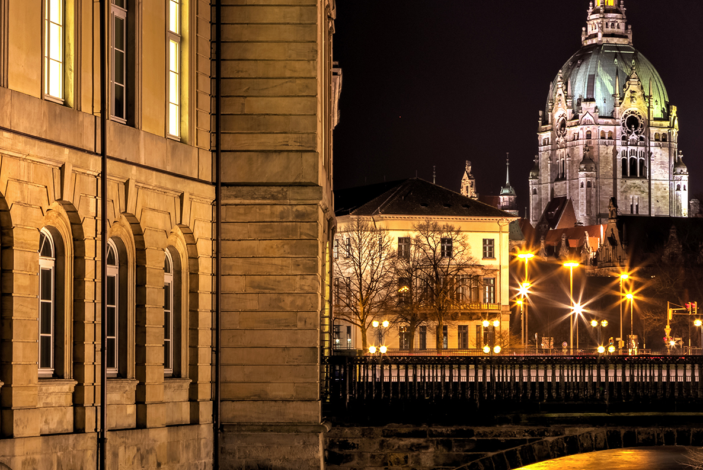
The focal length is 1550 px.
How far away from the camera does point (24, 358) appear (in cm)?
1889

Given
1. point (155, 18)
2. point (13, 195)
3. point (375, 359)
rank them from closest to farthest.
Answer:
1. point (13, 195)
2. point (155, 18)
3. point (375, 359)

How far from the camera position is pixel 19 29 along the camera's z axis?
1905cm

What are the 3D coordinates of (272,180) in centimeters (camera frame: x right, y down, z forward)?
(-121, -83, 2364)

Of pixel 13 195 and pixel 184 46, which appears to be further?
pixel 184 46

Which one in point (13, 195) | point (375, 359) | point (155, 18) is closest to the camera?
point (13, 195)

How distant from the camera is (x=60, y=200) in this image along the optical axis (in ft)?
64.6

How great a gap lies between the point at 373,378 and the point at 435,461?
1815 millimetres

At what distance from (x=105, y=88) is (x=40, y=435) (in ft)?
15.8

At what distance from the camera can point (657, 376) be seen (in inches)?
1086

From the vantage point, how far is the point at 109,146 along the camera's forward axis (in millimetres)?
20855

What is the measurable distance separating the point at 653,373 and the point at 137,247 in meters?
10.6

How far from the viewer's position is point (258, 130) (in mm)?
23727

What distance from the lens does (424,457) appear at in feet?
84.3

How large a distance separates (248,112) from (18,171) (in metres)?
5.64

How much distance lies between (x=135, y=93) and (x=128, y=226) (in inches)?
73.6

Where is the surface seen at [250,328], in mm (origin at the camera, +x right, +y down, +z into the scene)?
(-1545, 1422, 23600)

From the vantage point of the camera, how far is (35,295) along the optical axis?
63.0ft

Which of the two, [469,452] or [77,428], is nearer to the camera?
[77,428]

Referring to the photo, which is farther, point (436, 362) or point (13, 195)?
point (436, 362)

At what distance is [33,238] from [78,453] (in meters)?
2.95

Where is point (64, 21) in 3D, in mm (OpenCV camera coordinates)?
(-3748, -2796, 20296)

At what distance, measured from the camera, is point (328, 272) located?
31395 mm
